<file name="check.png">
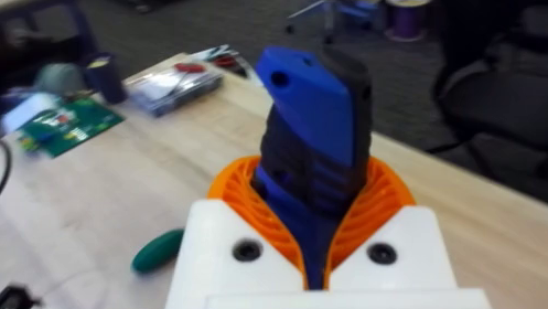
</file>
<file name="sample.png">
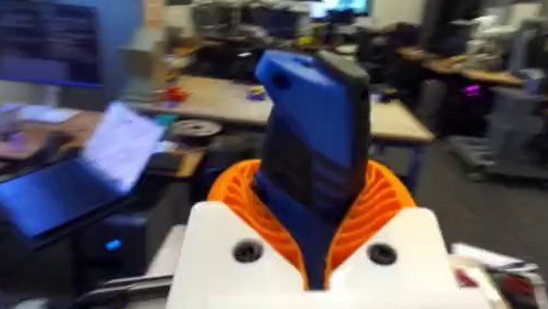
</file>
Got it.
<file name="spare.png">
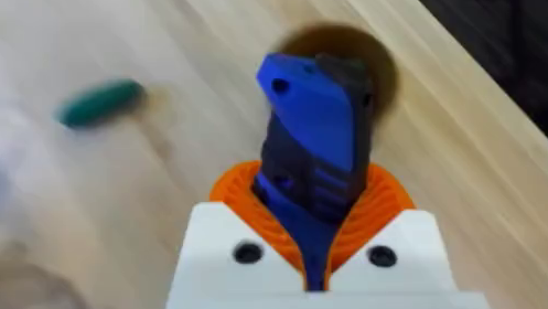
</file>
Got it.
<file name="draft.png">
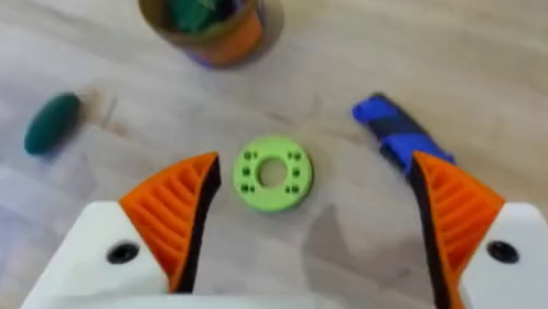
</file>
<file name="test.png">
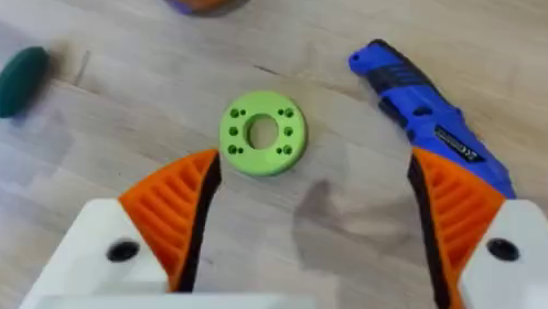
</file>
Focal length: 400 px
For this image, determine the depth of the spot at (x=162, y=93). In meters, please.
0.5 m
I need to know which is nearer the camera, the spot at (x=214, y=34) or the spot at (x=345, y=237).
the spot at (x=345, y=237)
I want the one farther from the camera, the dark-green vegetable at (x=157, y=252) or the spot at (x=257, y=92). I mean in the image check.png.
the spot at (x=257, y=92)
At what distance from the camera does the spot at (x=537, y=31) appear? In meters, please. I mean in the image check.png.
1.7 m
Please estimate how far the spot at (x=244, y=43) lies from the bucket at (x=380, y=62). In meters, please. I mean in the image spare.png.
0.2 m
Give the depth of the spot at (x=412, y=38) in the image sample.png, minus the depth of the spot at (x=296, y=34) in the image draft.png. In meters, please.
5.5 m
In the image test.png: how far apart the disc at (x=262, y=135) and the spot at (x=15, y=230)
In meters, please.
0.3 m
